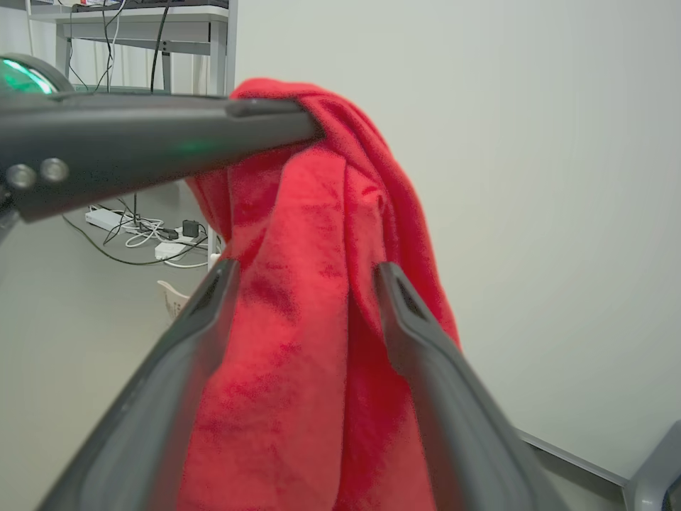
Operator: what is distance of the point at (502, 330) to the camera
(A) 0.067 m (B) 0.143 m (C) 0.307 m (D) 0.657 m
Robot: (D)
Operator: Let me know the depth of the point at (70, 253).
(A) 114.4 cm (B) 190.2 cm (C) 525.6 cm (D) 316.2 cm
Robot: (A)
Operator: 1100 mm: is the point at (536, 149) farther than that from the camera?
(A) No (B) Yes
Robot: (A)
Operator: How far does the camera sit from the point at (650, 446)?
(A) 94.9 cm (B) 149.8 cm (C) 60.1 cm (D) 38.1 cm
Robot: (C)
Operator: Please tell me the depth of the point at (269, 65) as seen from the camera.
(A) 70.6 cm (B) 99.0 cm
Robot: (A)
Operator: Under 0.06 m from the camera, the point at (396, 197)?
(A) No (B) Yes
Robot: (A)
